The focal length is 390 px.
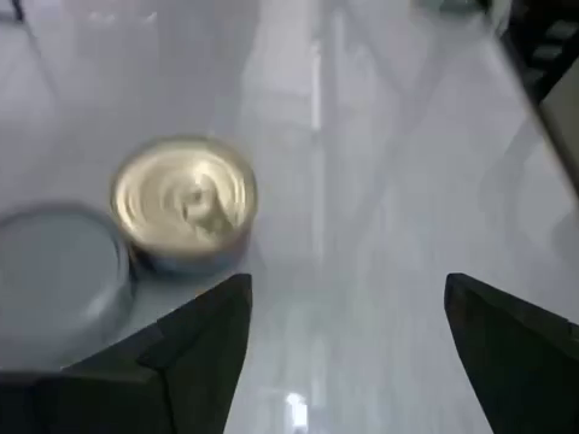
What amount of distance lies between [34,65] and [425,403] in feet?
1.31

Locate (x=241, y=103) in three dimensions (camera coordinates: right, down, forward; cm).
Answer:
(-4.2, -10.1, 35.2)

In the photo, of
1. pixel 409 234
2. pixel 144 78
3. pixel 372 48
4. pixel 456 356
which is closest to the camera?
pixel 456 356

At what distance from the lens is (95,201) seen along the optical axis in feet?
0.90

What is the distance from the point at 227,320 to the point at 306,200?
220 mm

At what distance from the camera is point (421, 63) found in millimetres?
432

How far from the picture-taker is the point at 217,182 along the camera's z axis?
0.23 metres

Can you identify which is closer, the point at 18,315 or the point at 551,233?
the point at 18,315

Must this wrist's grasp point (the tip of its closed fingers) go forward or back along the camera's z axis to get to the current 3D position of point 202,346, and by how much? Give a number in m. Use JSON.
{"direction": "back", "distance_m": 0.037}

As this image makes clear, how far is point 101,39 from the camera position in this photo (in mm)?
376

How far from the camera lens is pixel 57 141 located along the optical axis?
300 millimetres

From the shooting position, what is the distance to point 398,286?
0.876 feet

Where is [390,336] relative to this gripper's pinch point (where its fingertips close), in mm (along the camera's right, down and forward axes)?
(48, 57, 137)

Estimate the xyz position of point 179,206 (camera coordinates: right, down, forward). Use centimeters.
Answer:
(-6.1, -0.6, 22.3)

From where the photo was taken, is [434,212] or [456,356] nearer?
[456,356]

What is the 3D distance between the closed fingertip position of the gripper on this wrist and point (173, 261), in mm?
138

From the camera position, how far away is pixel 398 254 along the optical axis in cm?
28.2

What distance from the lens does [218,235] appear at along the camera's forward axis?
0.717ft

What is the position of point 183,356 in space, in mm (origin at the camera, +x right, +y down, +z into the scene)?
(-17, 23, 65)

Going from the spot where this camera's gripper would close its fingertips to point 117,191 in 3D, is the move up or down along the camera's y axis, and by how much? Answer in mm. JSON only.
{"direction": "up", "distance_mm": 34}

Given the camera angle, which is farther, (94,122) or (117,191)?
(94,122)

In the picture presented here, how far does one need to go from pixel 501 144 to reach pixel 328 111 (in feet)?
0.57

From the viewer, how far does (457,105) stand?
0.40 metres

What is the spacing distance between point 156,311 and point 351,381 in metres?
0.12

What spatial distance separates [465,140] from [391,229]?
143mm

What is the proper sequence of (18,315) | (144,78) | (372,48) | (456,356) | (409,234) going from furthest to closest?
(372,48) → (144,78) → (409,234) → (456,356) → (18,315)

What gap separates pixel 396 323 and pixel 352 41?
0.32 meters
